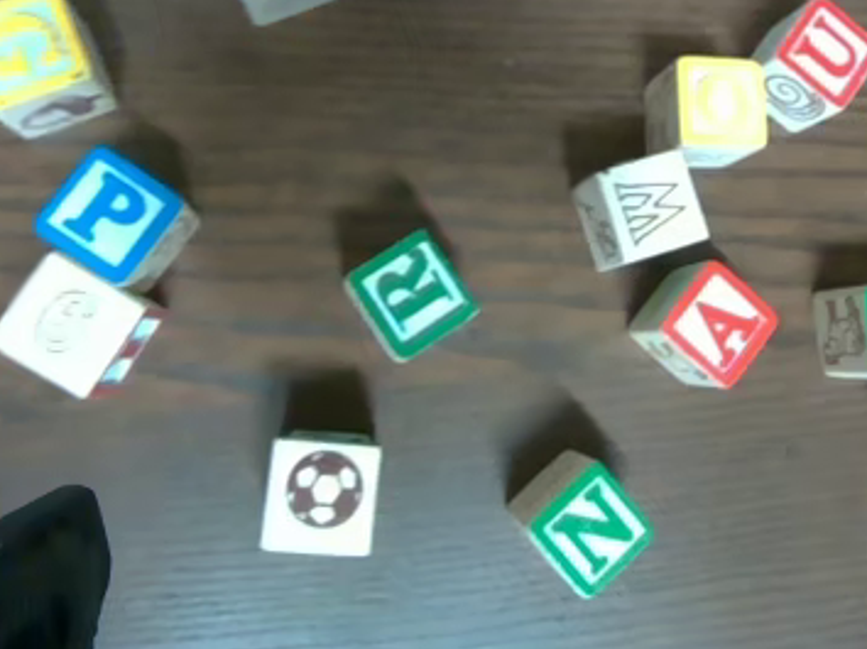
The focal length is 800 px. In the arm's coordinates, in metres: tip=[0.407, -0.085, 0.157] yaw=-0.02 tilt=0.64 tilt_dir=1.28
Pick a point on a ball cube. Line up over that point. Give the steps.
Ball cube: at (326, 493)
Where the gripper would land: (380, 435)
Error right in the picture ~ -0.017 m
Error up in the picture ~ -0.013 m
Picture right, in the arm's axes = (cos(yaw), sin(yaw)) = (cos(-0.02), sin(-0.02)) = (1.000, -0.020)
Picture up, in the arm's axes = (-sin(yaw), cos(yaw)) = (0.020, 1.000)
Move = error right * picture right + error up * picture up = -0.017 * (1.000, -0.020) + (-0.013) * (0.020, 1.000) = (-0.017, -0.013) m
Goal = tip + move = (0.407, -0.085) + (-0.017, -0.013) = (0.390, -0.098) m
Length of the move = sqrt((-0.017)**2 + (-0.013)**2) = 0.021 m
Lined up before the move (within 0.02 m)? 0.021 >= 0.02, so no
